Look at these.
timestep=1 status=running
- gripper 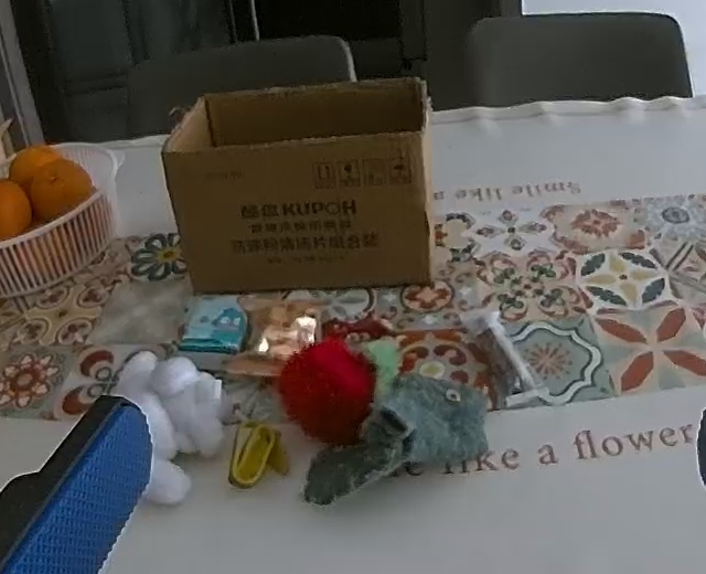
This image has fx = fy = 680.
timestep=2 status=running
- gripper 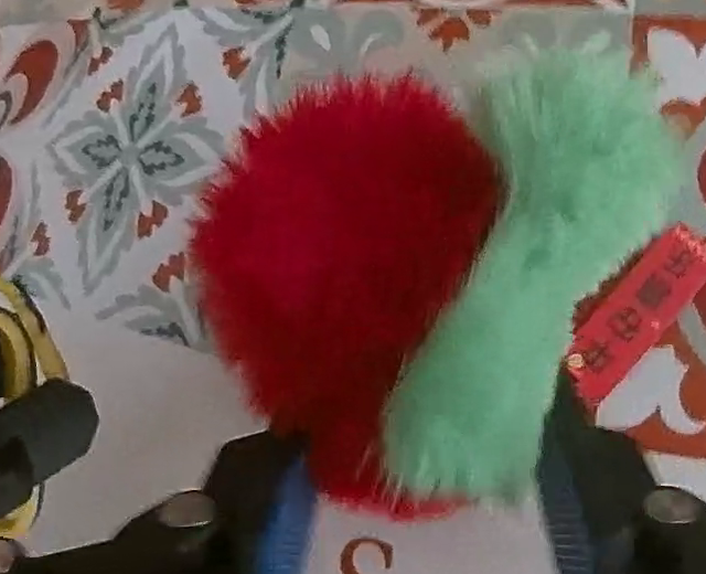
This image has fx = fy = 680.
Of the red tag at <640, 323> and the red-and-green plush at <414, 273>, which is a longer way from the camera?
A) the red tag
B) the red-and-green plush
A)
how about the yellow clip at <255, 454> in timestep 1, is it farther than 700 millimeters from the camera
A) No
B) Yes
A)
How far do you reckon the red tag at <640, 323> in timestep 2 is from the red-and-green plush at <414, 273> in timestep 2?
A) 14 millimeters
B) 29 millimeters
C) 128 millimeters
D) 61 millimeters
D)
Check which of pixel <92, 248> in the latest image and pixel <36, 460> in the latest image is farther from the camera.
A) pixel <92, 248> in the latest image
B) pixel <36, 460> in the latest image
A)
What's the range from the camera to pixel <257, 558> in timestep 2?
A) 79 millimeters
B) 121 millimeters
A)
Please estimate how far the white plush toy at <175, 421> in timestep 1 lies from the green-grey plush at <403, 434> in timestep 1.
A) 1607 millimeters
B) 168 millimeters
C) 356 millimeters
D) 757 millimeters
B)
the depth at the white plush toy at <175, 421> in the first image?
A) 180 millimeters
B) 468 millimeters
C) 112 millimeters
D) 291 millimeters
B)
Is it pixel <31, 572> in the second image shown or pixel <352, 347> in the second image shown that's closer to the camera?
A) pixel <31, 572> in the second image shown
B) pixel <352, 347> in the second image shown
A)
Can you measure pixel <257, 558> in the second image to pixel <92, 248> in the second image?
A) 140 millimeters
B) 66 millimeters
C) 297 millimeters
A)
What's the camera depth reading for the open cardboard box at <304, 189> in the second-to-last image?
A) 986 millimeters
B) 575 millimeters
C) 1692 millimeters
B)
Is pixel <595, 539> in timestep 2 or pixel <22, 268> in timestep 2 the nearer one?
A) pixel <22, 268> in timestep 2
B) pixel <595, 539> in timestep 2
B)
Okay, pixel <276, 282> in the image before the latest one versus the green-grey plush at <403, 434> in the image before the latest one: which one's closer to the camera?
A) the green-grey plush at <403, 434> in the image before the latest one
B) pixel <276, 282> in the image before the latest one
A)
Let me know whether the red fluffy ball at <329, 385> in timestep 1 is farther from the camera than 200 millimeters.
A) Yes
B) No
A)
